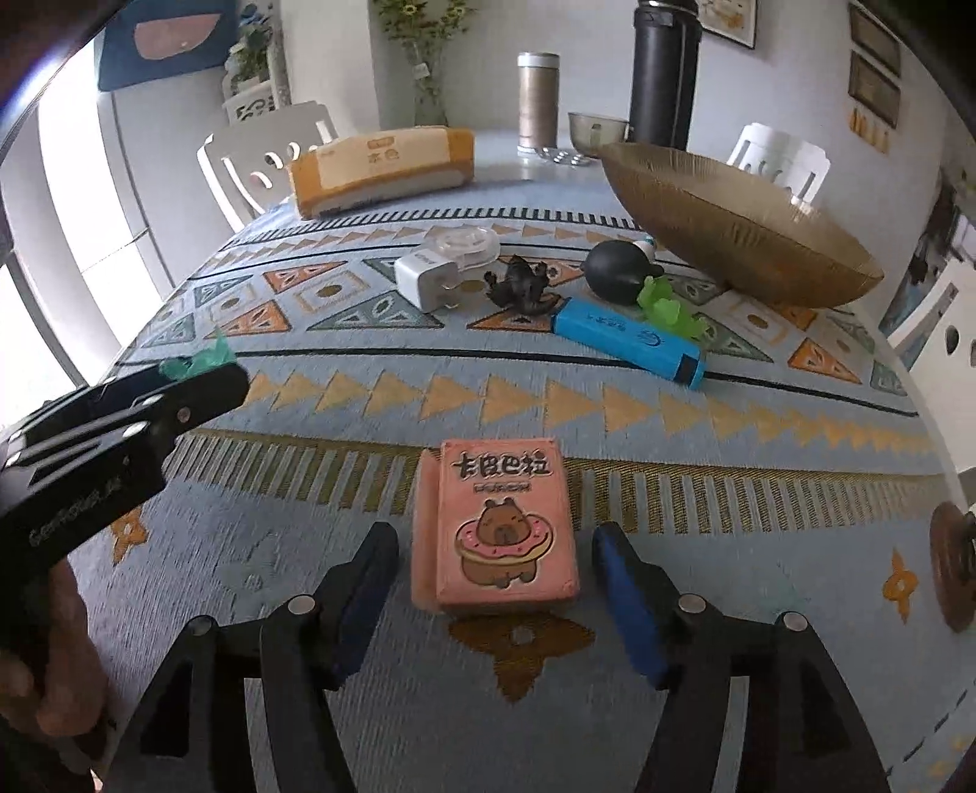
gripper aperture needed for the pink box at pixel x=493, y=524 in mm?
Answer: 48 millimeters
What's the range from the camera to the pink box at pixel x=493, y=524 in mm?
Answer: 106 millimeters
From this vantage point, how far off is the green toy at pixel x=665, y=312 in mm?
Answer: 172 millimeters
